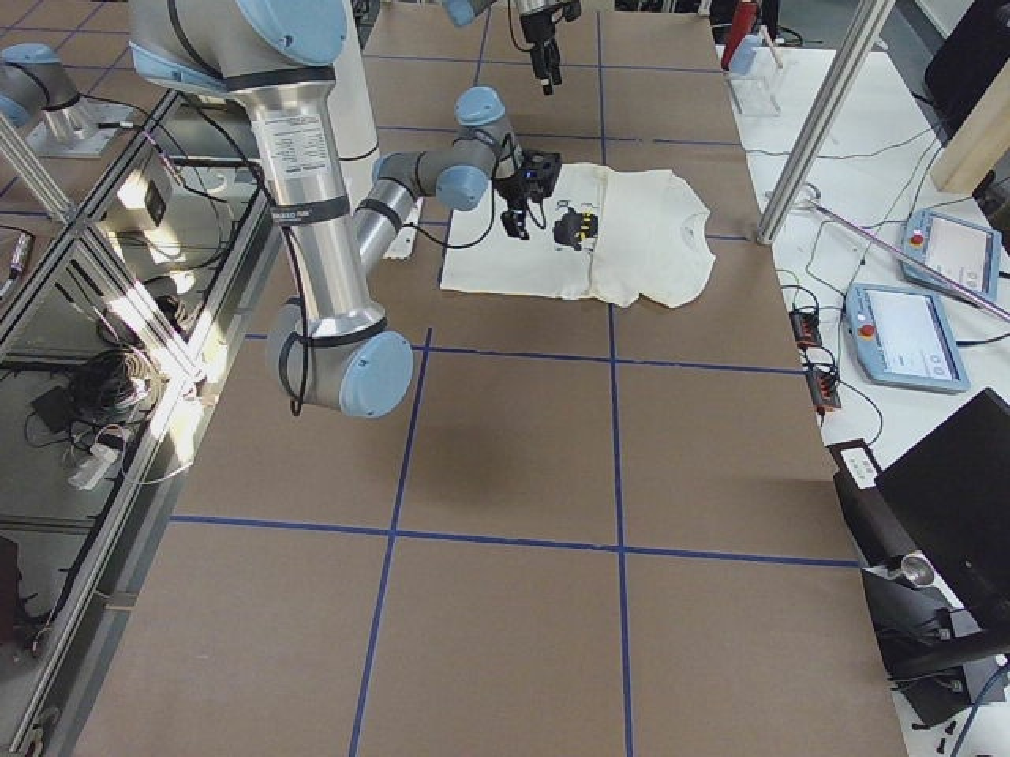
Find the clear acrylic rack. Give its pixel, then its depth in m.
(755, 74), 1.917 m
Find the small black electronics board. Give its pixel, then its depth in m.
(805, 324), 1.373 m
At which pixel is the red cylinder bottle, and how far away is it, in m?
(744, 24), 1.972 m
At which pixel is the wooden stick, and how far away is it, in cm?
(763, 29), 193.8 cm
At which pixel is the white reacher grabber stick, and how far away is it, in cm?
(808, 194), 170.9 cm
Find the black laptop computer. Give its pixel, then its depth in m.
(949, 495), 0.870 m
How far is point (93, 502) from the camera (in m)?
1.803
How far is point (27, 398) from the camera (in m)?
2.019
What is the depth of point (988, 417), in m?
0.780
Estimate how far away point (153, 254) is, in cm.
243.1
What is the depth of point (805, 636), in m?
0.924
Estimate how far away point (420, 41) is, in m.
2.006
